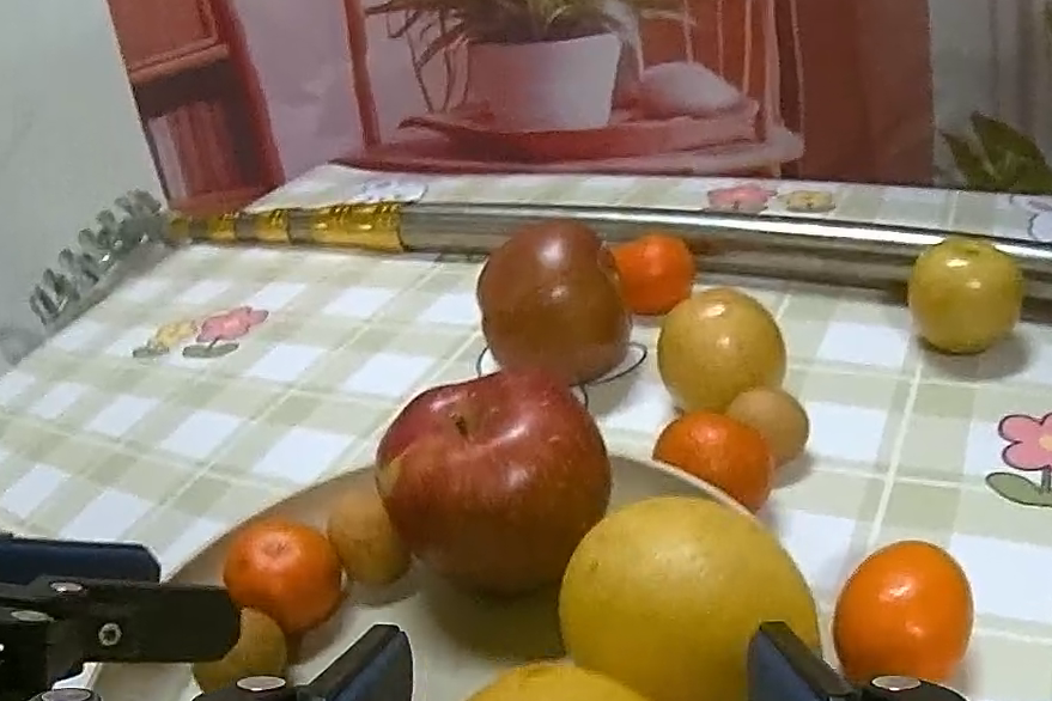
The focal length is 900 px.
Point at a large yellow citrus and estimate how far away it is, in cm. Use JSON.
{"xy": [670, 586], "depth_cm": 18.8}
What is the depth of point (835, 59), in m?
0.660
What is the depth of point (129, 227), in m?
0.651
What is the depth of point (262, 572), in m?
0.246
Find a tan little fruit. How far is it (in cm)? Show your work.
Location: (371, 554)
Edge pixels: (342, 493), (387, 583)
Span in pixels = sqrt((387 - 342)**2 + (583 - 493)**2) = 101 px
Actual span ~ 3.1 cm
Depth = focal length * actual span / span in pixels = 900 * 3.1 / 101 = 27.6 cm
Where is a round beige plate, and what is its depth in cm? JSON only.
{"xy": [464, 640], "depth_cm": 24.9}
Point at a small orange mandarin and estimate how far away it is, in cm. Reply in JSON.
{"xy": [904, 613], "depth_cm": 20.1}
